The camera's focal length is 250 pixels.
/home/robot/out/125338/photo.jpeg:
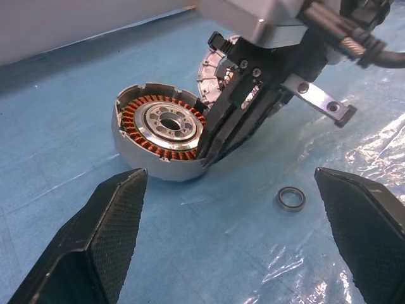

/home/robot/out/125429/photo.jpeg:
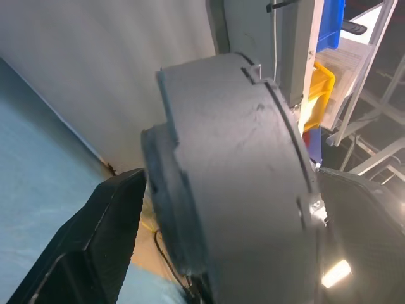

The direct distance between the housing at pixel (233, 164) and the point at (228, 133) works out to 0.9 cm.
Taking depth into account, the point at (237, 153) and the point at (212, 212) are 1.8 cm apart.
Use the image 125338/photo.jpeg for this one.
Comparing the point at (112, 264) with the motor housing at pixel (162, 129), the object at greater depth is the motor housing at pixel (162, 129).
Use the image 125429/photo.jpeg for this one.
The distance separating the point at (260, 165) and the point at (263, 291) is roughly 3.9 cm.
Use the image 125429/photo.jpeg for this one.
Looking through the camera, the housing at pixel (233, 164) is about 7.0 cm away.
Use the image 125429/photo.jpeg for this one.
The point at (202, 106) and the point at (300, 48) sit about 32.9 cm from each other.
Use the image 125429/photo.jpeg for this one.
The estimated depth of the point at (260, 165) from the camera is 7.0 cm.
